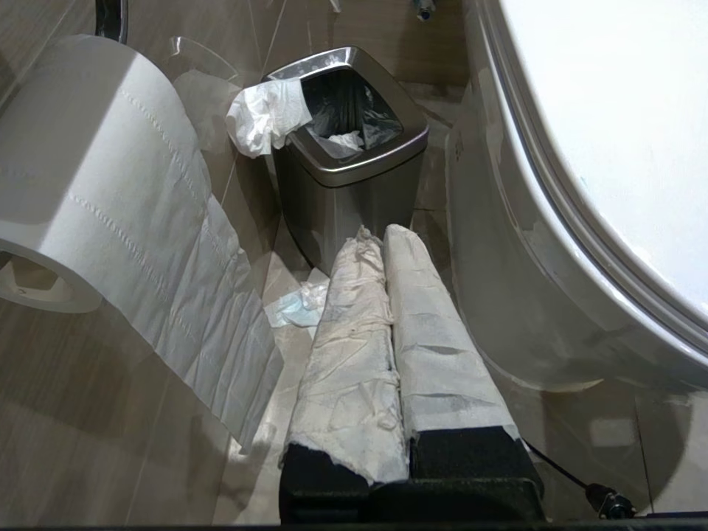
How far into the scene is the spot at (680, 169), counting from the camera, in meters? Around 0.375 meters.
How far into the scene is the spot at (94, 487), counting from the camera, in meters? Around 0.370 meters.
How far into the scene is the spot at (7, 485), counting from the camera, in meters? Around 0.275 meters.
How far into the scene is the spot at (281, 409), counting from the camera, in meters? Around 0.725 meters.
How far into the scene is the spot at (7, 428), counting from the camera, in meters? Around 0.270 meters.
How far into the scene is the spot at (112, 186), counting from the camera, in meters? Around 0.188 meters.
